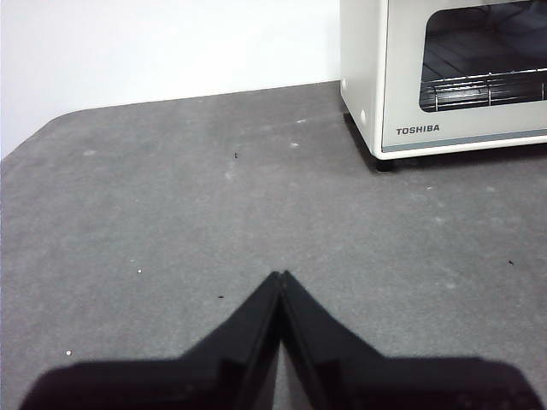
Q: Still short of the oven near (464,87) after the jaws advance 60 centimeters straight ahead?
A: no
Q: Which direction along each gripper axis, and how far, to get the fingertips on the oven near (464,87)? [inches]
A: It's 6.5 inches right, 1.9 inches up and 10.4 inches forward in the gripper's frame.
